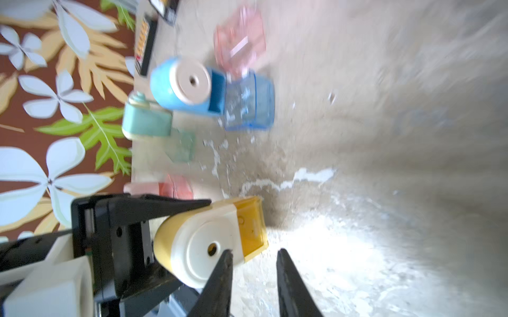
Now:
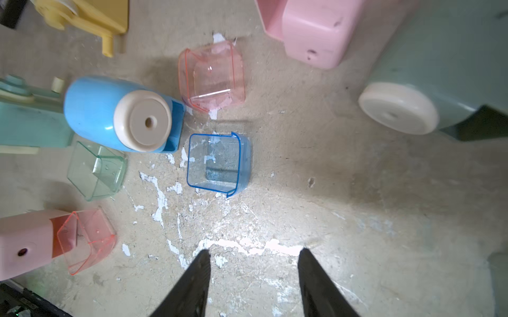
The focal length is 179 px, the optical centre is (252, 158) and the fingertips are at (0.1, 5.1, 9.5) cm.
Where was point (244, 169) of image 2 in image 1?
[269, 109]
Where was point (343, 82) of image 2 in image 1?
out of view
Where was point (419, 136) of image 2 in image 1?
out of view
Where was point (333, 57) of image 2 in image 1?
out of view
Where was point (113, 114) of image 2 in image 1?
[169, 78]
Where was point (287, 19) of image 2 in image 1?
out of view
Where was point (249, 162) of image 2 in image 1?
[273, 102]
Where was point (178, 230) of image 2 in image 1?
[227, 179]
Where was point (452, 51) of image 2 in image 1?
out of view
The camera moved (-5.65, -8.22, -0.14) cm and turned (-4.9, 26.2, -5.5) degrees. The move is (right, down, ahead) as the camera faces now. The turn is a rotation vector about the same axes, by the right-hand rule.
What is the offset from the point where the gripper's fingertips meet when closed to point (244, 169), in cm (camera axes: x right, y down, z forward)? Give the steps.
Match in image 1: (269, 109)
Lens distortion: small
Corrected for the turn = (269, 109) rotated by (4.9, -26.2, 5.5) degrees = (190, 86)
Parallax in y = 86 − 169 = -83 px
Pixels from centre = 86 − 158 = -72 px
Depth = (focal length × move down − pixels from centre × move ahead) / parallax = (179 × (-8.22) − (-72) × (-0.14)) / (-83) = (-1471.38 − 10.08) / (-83) = -1481.46 / (-83) = 17.8 cm
Right of the camera = (x − centre x) × depth / focal length = (244 − 252) × 17.8 / 179 = -0.8 cm
Down from the camera = (y − centre y) × depth / focal length = (169 − 158) × 17.8 / 179 = 1.1 cm
Offset = (right, down, depth) − fingertips = (-0.8, 1.1, 17.8) − (0.1, 5.1, 9.5) = (-0.9, -4.0, 8.3) cm
If I closed now, would that point be between the fingertips? no
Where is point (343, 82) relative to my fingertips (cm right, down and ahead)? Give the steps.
Match in image 1: out of view, so can't triangulate
Depth by eye ≈ 16.2 cm
Right of the camera ≈ 8.3 cm
Down from the camera ≈ -6.4 cm
Offset = (right, down, depth) − fingertips = (8.3, -6.4, 16.2) − (0.1, 5.1, 9.5) = (8.2, -11.5, 6.7) cm
If I closed now, would that point be between the fingertips? no
